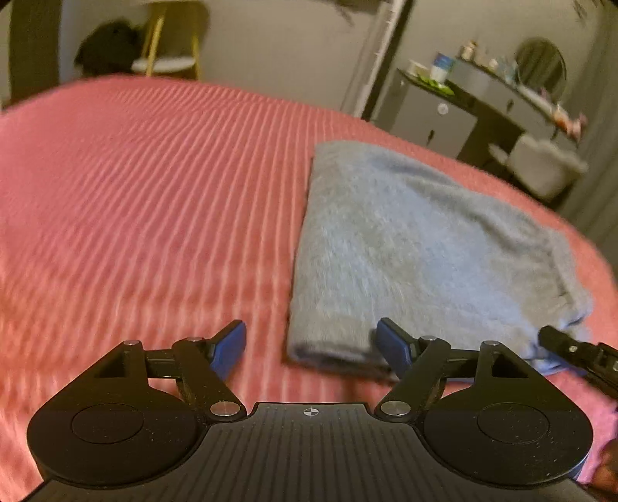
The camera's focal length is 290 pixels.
1. I want to know how far the dark bag at pixel (104, 50) is from the pink ribbed bedspread at pixel (155, 201). Reply in plain English.
roughly 1645 mm
2. I want to know how far the spot at pixel (247, 51) is from the white chair at pixel (540, 166). Reply in plain English.
roughly 1726 mm
3. I want to know how far the spot at pixel (359, 223) is from the spot at pixel (346, 32). Reply in plain English.
roughly 1650 mm
